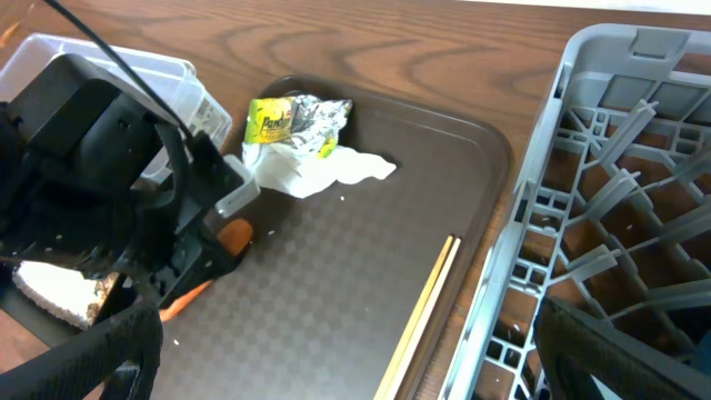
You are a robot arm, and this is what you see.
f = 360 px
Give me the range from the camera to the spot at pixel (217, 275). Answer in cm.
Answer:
36.5cm
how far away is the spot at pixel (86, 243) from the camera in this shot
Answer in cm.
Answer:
22.8cm
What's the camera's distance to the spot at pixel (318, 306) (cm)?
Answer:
34.4cm
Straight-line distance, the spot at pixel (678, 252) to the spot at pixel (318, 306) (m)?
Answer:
0.294m
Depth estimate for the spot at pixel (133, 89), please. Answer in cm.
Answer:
23.1cm
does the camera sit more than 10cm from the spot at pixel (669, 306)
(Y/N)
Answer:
Y
